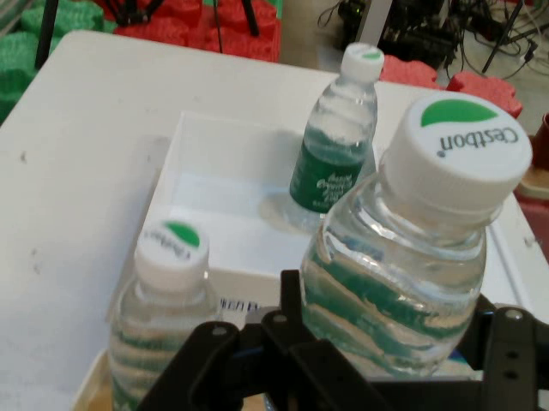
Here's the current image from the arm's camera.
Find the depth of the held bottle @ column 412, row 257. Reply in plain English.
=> The camera is separated from the held bottle @ column 412, row 257 by 5.4 inches.
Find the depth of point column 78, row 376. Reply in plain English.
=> The camera is separated from point column 78, row 376 by 14.8 inches.
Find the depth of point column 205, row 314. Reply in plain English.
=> The camera is separated from point column 205, row 314 by 9.7 inches.
